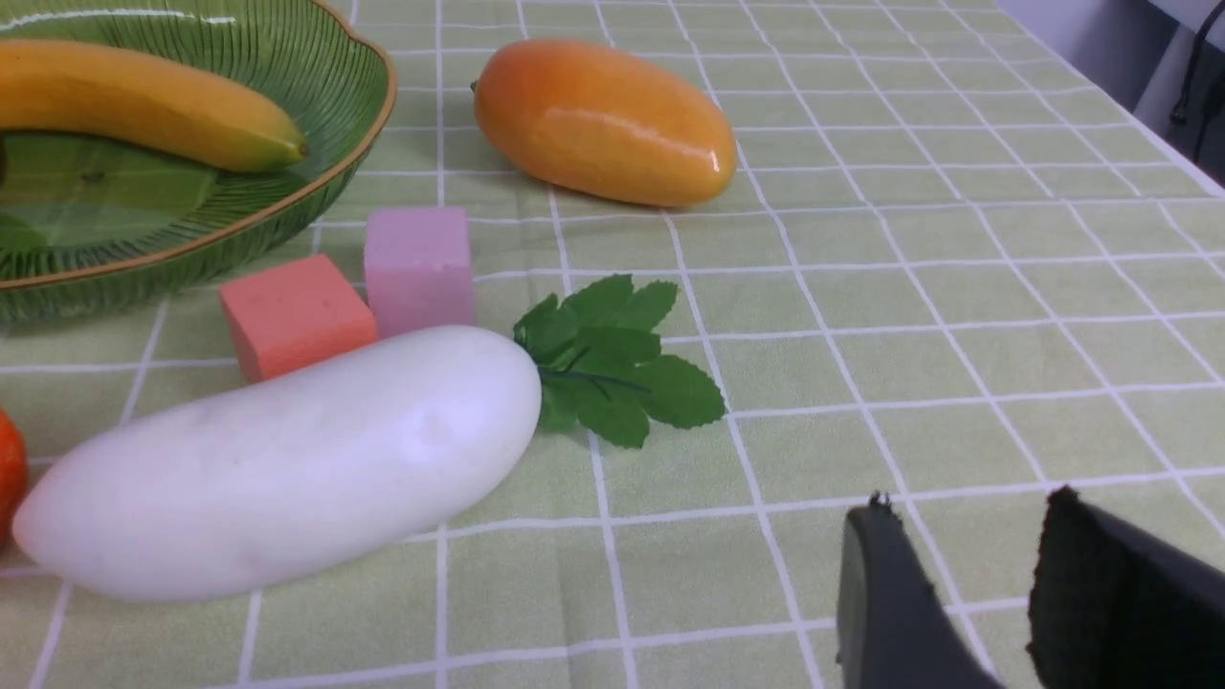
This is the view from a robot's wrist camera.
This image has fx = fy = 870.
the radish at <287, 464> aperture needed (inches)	2
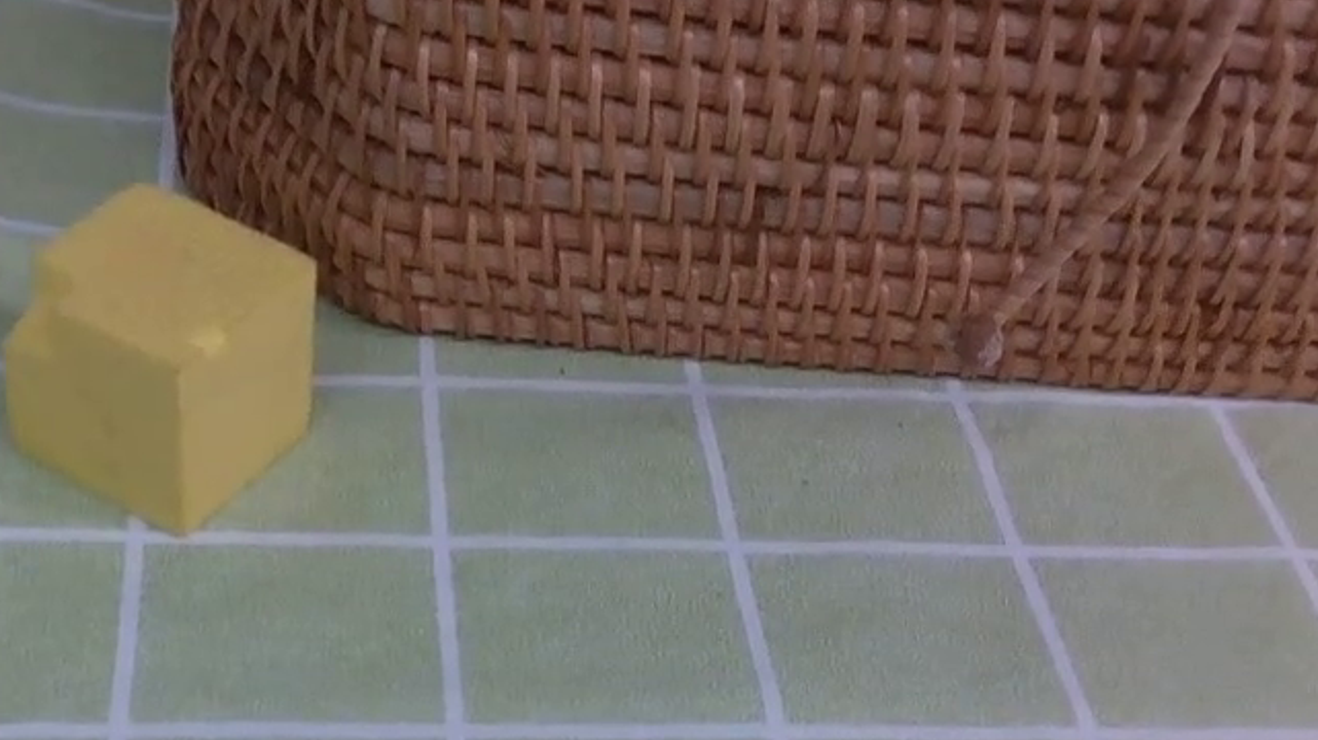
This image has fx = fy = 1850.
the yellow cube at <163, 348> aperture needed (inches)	2
